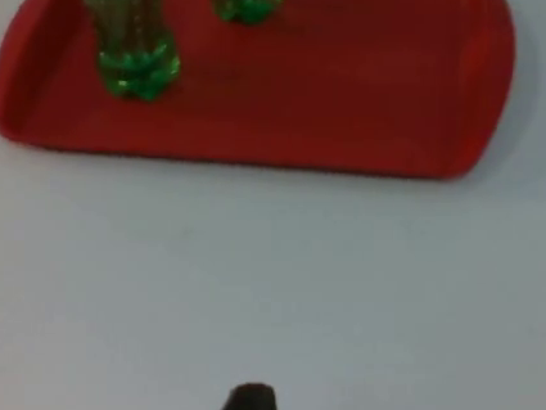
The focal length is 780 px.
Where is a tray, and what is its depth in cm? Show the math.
Position in the image: (379, 71)
Endpoints: (1, 45), (511, 73)
Size in pixels = √((511 − 1)² + (73 − 45)²) = 511 px
Physical size ≈ 38.4 cm
Depth = focal length × physical size / size in pixels = 780 × 38.4 / 511 = 58.6 cm
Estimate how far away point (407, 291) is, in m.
0.47
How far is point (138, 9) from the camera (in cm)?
53.6
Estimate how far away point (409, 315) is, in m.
0.46
